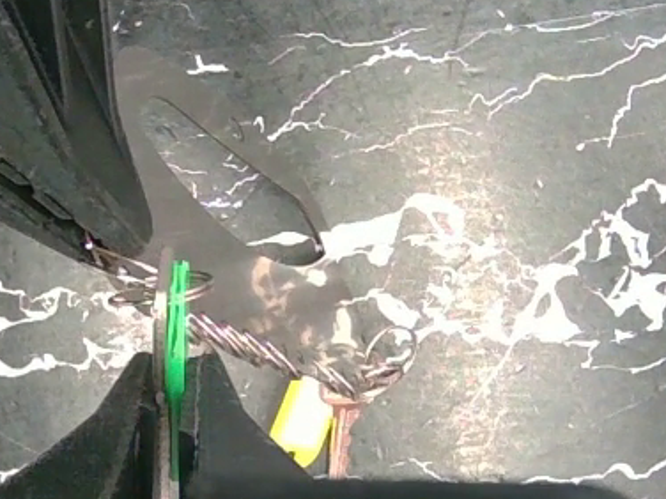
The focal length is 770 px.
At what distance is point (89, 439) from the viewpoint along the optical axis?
0.304 feet

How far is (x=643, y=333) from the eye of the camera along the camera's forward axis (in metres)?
0.284

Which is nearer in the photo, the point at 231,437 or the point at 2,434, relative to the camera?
the point at 231,437

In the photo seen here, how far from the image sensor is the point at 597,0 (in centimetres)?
27.6

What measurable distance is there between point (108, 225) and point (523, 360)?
186 mm

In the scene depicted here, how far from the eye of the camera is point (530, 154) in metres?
0.280

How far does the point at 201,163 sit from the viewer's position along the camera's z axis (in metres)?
0.279

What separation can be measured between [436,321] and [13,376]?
16.2cm

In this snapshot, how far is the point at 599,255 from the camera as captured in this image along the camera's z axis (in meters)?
0.282

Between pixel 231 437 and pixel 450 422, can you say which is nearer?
pixel 231 437

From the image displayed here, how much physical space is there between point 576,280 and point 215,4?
160 millimetres

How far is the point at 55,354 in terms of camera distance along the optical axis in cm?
28.3

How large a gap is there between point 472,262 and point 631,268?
0.175 feet

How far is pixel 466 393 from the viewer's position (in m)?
0.285

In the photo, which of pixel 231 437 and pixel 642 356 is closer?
pixel 231 437

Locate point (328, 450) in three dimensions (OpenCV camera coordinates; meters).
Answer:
(-0.002, 0.075, 0.286)

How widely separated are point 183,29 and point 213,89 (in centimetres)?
2.4

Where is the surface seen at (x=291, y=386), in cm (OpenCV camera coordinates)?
(-1.6, 5.1, 28.2)

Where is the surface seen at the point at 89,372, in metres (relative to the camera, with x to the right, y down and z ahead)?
(-0.094, 0.047, 0.284)

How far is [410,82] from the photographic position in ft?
0.910

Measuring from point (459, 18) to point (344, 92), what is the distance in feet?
0.151
